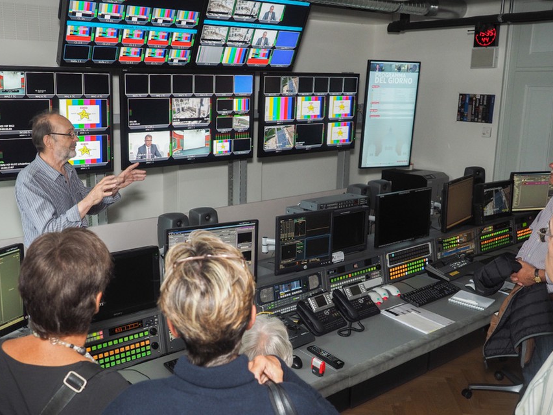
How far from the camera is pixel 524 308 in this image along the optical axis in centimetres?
259

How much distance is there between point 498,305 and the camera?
3.13 m

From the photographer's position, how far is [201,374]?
1072 millimetres

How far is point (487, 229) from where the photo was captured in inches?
157

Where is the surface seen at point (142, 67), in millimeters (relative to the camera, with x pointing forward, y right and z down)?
(4435, -1072, -1127)

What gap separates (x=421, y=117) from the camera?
6.32m

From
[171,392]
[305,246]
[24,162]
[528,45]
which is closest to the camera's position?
[171,392]

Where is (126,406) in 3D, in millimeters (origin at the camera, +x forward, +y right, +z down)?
(1071, -291, 386)

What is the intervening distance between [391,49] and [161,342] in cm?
505

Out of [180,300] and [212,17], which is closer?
[180,300]

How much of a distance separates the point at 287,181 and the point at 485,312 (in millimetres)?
3337

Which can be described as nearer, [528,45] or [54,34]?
[54,34]

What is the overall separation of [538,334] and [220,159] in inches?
119

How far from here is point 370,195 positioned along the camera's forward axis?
3553 mm

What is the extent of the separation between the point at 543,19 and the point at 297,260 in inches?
143

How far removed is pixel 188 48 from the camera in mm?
4469

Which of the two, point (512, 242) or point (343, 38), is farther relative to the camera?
point (343, 38)

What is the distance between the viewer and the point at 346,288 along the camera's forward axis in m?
3.03

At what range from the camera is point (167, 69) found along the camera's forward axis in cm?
453

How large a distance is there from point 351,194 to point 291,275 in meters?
0.73

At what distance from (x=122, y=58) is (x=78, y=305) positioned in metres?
3.27

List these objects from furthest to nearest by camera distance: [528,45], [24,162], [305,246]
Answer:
[528,45], [24,162], [305,246]

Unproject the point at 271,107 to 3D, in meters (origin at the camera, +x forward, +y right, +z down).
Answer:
(4.91, -0.04, -0.87)
